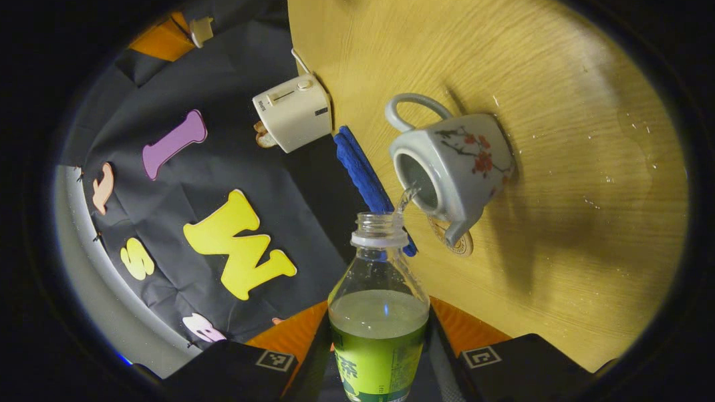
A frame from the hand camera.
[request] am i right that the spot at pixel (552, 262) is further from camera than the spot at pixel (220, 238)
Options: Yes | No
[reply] No
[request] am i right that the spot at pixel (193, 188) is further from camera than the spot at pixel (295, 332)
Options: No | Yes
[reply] Yes
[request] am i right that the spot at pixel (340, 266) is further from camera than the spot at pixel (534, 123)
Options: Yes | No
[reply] Yes
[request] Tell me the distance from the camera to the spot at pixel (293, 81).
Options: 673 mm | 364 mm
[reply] 364 mm
